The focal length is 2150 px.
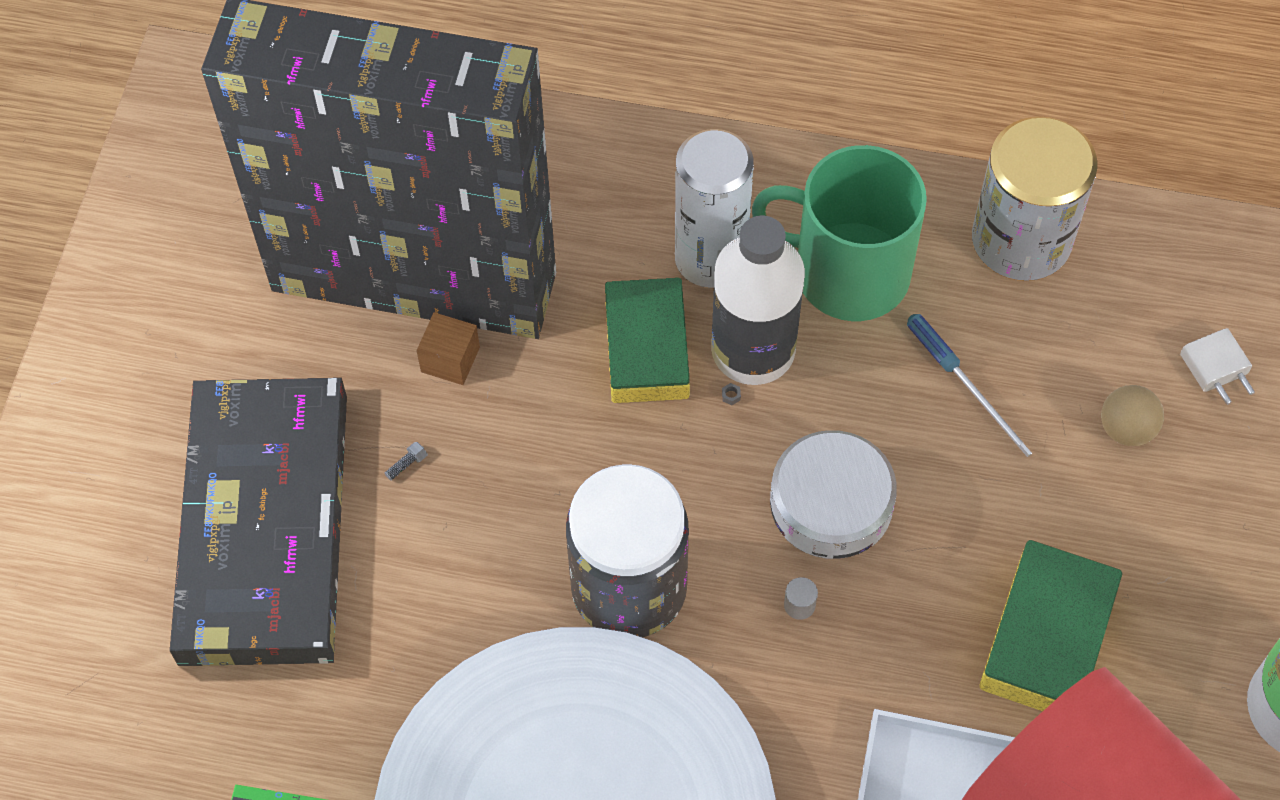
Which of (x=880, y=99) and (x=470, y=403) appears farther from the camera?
(x=880, y=99)

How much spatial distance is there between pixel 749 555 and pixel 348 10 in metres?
1.367

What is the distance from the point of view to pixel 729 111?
2.561m

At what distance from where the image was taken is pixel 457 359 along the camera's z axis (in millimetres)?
1510

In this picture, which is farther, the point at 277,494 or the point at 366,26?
the point at 277,494

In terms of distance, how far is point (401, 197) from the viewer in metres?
1.418

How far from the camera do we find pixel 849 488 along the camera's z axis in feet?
4.789

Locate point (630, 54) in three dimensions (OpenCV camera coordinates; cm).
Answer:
(-1.1, -41.8, 260.0)

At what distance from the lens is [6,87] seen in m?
2.586

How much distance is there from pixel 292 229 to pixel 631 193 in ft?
0.878

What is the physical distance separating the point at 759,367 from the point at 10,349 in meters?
1.205

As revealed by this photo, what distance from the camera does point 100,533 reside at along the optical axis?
148.7 centimetres

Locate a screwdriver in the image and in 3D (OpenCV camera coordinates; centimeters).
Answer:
[953,366], at (22.3, -2.4, 153.0)

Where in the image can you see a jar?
[628, 550]

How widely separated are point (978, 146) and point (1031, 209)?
107.1 cm

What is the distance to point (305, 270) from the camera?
1535 millimetres

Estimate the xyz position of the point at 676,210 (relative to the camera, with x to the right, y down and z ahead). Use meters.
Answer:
(0.026, -0.133, 1.513)

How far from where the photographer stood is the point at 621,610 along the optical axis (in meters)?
1.397

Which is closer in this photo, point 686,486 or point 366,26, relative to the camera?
point 366,26
